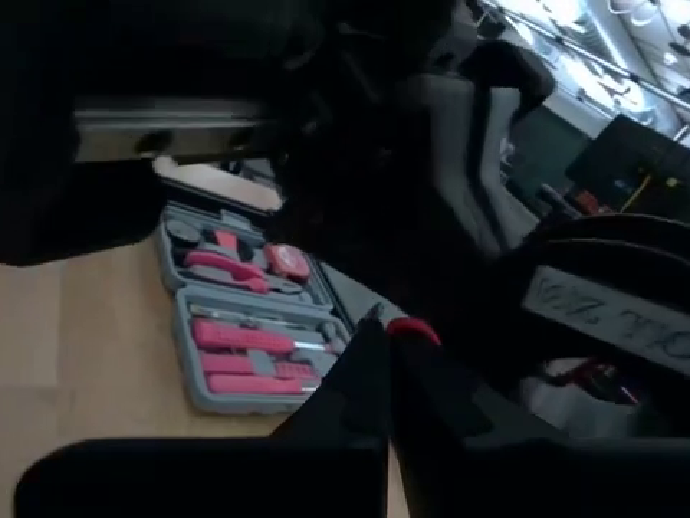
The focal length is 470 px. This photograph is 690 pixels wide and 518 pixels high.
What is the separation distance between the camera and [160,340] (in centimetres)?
39.0

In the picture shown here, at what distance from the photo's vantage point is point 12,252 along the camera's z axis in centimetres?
7.8

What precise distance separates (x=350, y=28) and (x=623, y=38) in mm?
5626

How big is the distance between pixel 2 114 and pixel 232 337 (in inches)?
14.56

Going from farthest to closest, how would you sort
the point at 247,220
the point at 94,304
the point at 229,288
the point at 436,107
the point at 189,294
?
the point at 247,220, the point at 229,288, the point at 189,294, the point at 94,304, the point at 436,107

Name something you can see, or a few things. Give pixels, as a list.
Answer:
- red wire [408, 325]

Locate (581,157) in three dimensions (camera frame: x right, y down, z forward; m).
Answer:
(1.311, -0.562, 2.581)

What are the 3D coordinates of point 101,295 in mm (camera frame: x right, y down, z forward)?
(-205, 31, 389)

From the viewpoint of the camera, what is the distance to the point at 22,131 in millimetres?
63

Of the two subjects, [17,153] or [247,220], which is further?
[247,220]

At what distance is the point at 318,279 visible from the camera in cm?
59.7

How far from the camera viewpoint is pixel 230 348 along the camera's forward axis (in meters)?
0.41

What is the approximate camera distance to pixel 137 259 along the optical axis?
0.45m

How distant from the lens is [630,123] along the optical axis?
2.38 m

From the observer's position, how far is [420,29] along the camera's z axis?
0.387 feet

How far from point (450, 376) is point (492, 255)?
50 millimetres

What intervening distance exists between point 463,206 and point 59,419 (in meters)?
0.30

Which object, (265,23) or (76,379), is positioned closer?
(265,23)
